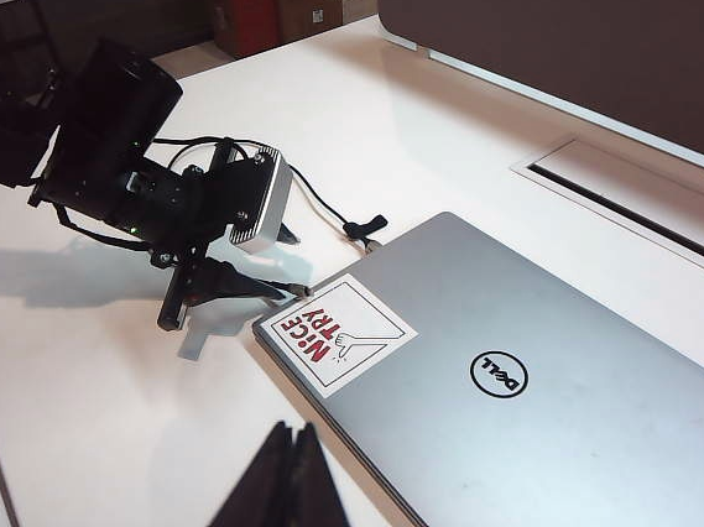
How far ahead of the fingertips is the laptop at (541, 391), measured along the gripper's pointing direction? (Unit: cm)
21.7

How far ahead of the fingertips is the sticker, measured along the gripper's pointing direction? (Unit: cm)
27.0

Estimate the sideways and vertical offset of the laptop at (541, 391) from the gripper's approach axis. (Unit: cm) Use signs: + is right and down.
(13.8, 22.2)

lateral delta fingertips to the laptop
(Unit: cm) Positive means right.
13.8

